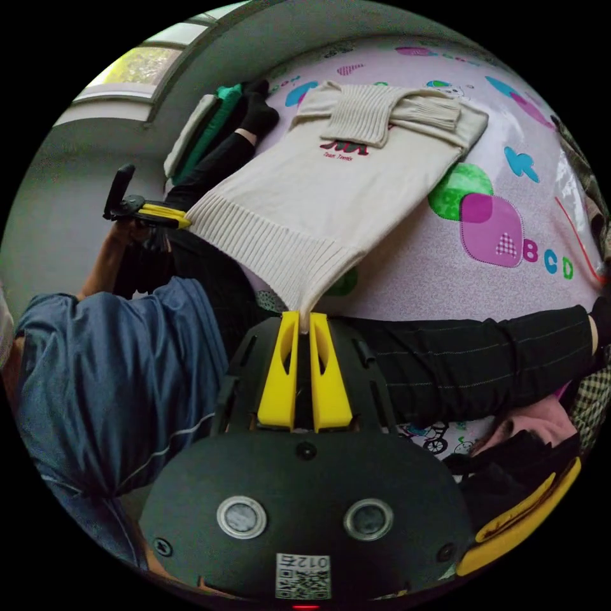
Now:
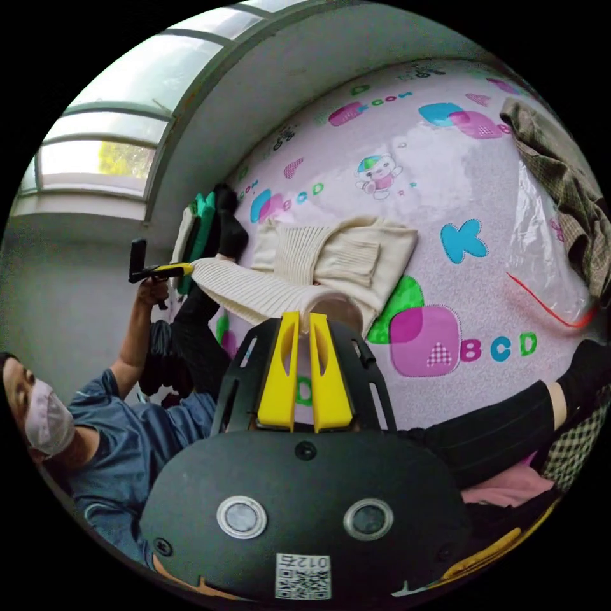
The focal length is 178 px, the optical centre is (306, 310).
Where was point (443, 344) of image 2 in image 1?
[510, 235]
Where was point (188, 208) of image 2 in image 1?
[208, 95]
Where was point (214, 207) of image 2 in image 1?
[240, 92]
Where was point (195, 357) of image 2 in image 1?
[186, 236]
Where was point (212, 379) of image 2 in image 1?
[204, 263]
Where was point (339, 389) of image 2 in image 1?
on the gripper
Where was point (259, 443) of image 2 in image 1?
on the gripper
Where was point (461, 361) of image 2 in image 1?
[524, 259]
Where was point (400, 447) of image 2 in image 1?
on the gripper
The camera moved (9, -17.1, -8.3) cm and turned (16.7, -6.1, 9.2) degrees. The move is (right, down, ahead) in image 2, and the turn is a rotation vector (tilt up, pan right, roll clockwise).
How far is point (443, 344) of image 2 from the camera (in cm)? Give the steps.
Same point in image 1: (510, 235)
Lens distortion: too large to triangulate
Depth ≈ 22.6 cm
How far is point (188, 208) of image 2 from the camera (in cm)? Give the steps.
Same point in image 1: (208, 95)
Lens distortion: too large to triangulate
Depth ≈ 63.1 cm
